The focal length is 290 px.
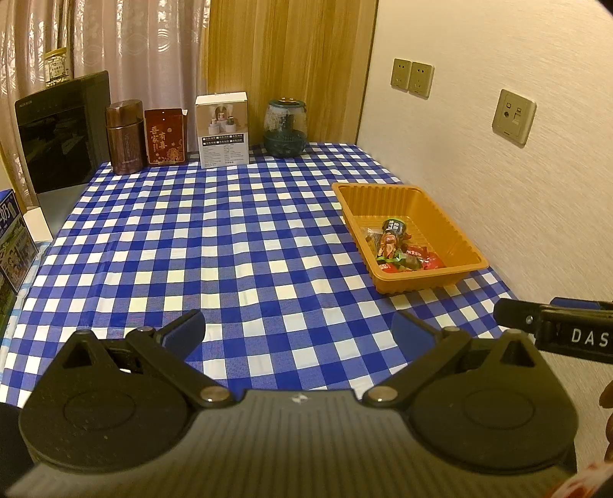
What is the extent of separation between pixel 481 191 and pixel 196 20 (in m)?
1.553

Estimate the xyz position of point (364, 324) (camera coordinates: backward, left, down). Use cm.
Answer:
(-37.0, -9.0, 11.2)

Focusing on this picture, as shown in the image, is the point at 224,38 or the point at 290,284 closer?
the point at 290,284

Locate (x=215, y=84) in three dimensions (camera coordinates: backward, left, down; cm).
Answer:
(-70.5, 23.8, -44.9)

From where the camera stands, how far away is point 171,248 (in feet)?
1.521

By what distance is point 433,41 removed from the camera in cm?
51.0

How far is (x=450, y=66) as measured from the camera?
0.487 m

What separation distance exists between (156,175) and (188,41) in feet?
3.521

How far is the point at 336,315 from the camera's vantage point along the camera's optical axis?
0.380m

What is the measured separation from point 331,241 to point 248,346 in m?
0.254

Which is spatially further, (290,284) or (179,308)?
(290,284)

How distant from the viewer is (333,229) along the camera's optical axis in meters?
0.544

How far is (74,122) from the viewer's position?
665mm

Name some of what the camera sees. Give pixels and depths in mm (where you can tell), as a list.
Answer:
- black appliance [58, 130]
- red box [166, 136]: 666 mm
- white box [223, 128]: 670 mm
- brown canister [125, 136]: 612 mm
- orange plastic tray [429, 225]: 534 mm
- glass jar [286, 128]

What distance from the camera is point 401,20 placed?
1.919 feet

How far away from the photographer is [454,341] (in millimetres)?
79

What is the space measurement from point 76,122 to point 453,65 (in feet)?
3.604

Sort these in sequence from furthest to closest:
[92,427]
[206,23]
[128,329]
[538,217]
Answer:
[206,23], [538,217], [128,329], [92,427]
